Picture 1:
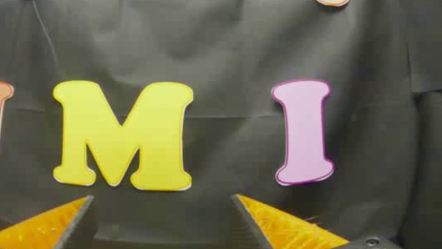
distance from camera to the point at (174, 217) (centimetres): 62.8
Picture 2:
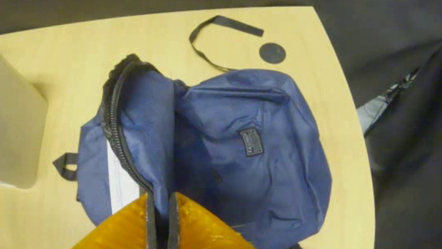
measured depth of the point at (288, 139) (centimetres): 41.6
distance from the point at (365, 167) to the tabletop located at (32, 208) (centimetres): 59.8
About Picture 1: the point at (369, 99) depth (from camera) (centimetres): 75.1
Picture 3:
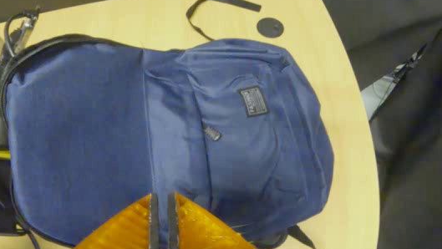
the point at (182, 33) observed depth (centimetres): 50.1
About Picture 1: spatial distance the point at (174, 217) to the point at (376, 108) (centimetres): 67.6
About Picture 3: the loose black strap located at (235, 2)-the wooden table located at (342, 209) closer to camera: wooden table
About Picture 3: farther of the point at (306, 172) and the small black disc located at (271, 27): small black disc located at (271, 27)
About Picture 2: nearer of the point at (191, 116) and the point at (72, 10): point at (191, 116)
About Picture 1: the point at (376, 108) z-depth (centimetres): 75.0
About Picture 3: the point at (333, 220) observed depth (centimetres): 38.8
